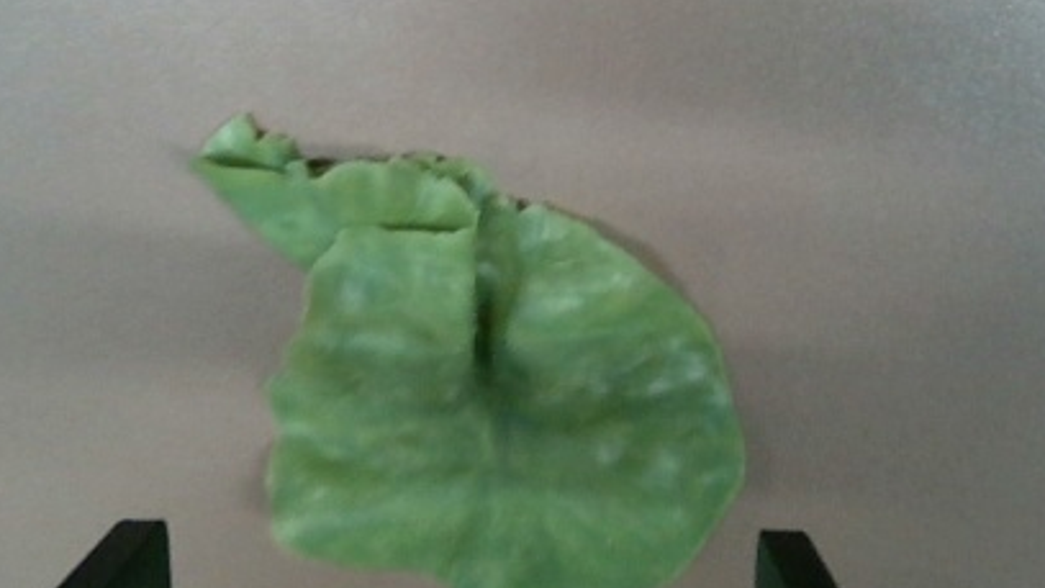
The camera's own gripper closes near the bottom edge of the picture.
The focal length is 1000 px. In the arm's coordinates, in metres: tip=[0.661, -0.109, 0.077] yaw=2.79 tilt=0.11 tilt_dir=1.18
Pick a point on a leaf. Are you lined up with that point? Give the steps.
Leaf: pixel (491, 396)
Where the gripper would land: (483, 412)
Gap right in the picture ≈ 0.002 m
Gap up in the picture ≈ 0.003 m
Picture right, in the arm's axes = (cos(yaw), sin(yaw)) = (cos(2.79), sin(2.79)) = (-0.939, 0.344)
Picture up, in the arm's axes = (-sin(yaw), cos(yaw)) = (-0.344, -0.939)
Move = gap right × picture right + gap up × picture up = 0.002 × (-0.939, 0.344) + 0.003 × (-0.344, -0.939) = (-0.003, -0.002) m
Target = tip + move = (0.661, -0.109) + (-0.003, -0.002) = (0.658, -0.111) m
Distance to move = √((-0.003)² + (-0.002)²) = 0.004 m
Lined up (within 0.02 m)? 0.004 < 0.02, so yes
